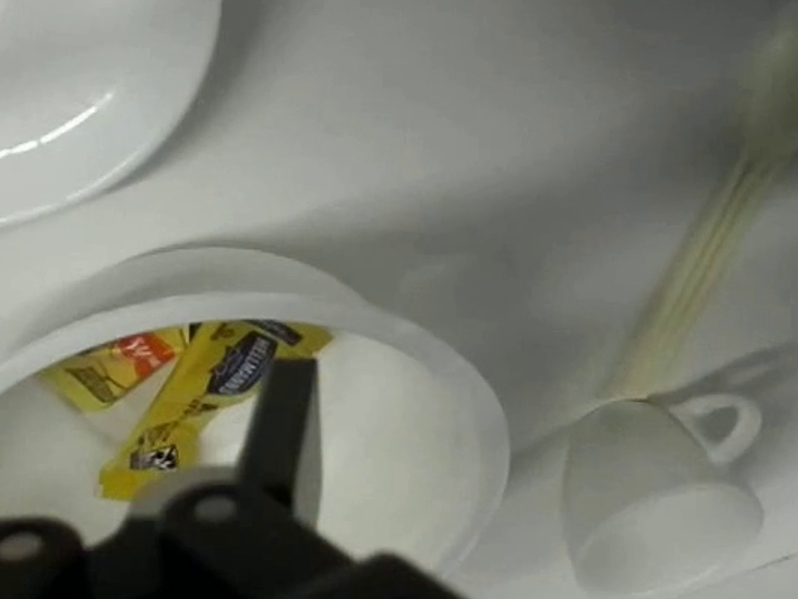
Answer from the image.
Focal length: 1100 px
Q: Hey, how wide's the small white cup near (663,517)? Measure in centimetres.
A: 6.0 centimetres
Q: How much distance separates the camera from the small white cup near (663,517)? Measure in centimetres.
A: 34.6 centimetres
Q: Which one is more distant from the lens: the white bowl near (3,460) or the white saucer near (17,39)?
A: the white bowl
